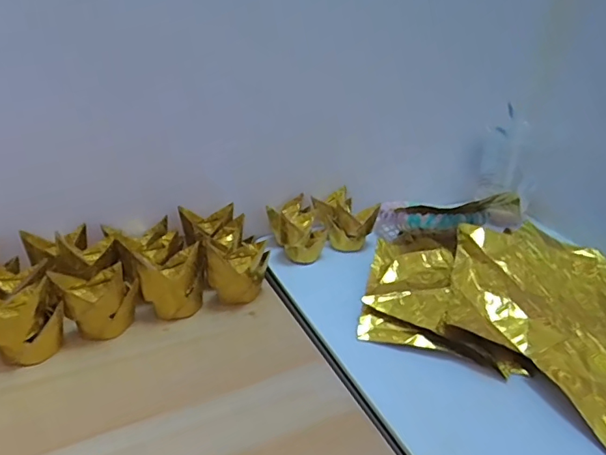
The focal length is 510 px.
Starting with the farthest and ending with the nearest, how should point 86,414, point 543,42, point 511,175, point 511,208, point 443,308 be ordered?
point 511,175 > point 511,208 > point 543,42 > point 443,308 > point 86,414

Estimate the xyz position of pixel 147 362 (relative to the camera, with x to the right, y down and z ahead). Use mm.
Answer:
(-133, 115, 430)

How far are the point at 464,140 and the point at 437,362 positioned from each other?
35.8 centimetres

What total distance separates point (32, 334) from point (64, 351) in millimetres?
34

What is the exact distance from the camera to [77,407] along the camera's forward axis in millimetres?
397

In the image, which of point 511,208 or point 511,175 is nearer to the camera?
point 511,208

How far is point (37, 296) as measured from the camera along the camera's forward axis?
1.321ft

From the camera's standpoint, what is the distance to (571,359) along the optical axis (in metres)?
0.418

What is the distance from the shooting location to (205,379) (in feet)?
1.382

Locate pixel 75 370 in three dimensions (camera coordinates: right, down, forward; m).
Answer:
(-0.189, 0.119, 0.418)

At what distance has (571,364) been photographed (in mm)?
414

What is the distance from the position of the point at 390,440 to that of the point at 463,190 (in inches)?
17.16

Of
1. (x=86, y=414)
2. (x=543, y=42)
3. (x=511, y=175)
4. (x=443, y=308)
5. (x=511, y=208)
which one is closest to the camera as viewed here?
(x=86, y=414)

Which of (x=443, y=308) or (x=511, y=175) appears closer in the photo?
(x=443, y=308)

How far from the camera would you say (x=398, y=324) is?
452mm

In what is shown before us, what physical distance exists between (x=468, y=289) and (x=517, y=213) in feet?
0.550

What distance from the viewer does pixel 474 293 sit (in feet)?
1.539

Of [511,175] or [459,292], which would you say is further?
[511,175]

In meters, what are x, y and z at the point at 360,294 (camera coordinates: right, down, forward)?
(0.056, 0.066, 0.492)

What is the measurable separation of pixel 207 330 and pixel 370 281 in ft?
0.540

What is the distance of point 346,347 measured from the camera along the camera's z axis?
1.441 feet

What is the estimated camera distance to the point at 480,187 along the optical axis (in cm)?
68.5

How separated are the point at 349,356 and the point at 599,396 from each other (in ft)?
0.633
